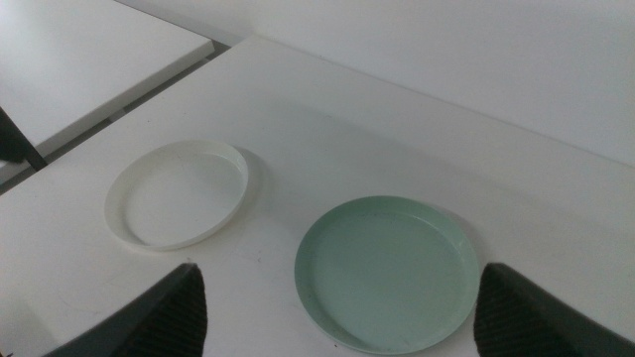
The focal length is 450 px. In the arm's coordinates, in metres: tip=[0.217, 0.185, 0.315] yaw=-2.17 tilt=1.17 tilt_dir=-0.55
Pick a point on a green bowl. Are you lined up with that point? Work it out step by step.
Green bowl: pixel (386, 273)
Spot straight below the gripper: below the image
Offset right in the image ≈ 0.033 m
Offset up in the image ≈ 0.213 m
Image right, in the arm's axes = (cos(yaw), sin(yaw)) = (cos(-2.17), sin(-2.17)) = (-0.564, -0.826)
Image up, in the arm's axes = (-sin(yaw), cos(yaw)) = (0.826, -0.564)
Move = offset right × image right + offset up × image up = 0.033 × (-0.564, -0.826) + 0.213 × (0.826, -0.564) = (0.157, -0.147) m
Target = tip + move = (0.217, 0.185) + (0.157, -0.147) = (0.374, 0.038) m
Length of the move = √(0.157² + (-0.147)²) = 0.215 m
Lined up (within 0.02 m)? 0.215 ≥ 0.02, so no
